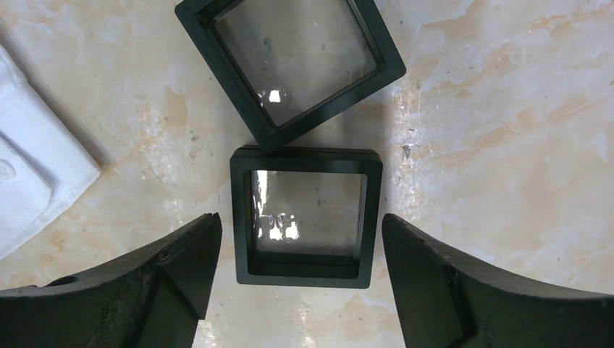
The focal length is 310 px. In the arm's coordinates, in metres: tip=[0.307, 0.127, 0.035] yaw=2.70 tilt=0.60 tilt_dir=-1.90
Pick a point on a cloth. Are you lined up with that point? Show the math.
Cloth: at (50, 170)
Spot straight below the gripper: (302, 203)
Offset right in the picture ≈ -0.134 m
Offset up in the picture ≈ 0.017 m
Picture right, in the arm's axes = (cos(yaw), sin(yaw)) = (cos(2.70), sin(2.70)) = (-0.904, 0.427)
Picture up, in the arm's axes = (-sin(yaw), cos(yaw)) = (-0.427, -0.904)
Move = offset right × picture right + offset up × picture up = -0.134 × (-0.904, 0.427) + 0.017 × (-0.427, -0.904) = (0.114, -0.073) m
Goal = tip + move = (0.307, 0.127) + (0.114, -0.073) = (0.421, 0.054) m
Distance to move = √(0.114² + (-0.073)²) = 0.135 m
Lined up (within 0.02 m)? 0.135 ≥ 0.02, so no
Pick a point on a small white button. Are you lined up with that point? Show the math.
Small white button: at (7, 170)
Spot straight below the gripper: (302, 203)
Offset right in the picture ≈ -0.157 m
Offset up in the picture ≈ 0.016 m
Picture right, in the arm's axes = (cos(yaw), sin(yaw)) = (cos(2.70), sin(2.70)) = (-0.904, 0.427)
Picture up, in the arm's axes = (-sin(yaw), cos(yaw)) = (-0.427, -0.904)
Move = offset right × picture right + offset up × picture up = -0.157 × (-0.904, 0.427) + 0.016 × (-0.427, -0.904) = (0.135, -0.082) m
Goal = tip + move = (0.307, 0.127) + (0.135, -0.082) = (0.442, 0.045) m
Distance to move = √(0.135² + (-0.082)²) = 0.158 m
Lined up (within 0.02 m)? 0.158 ≥ 0.02, so no
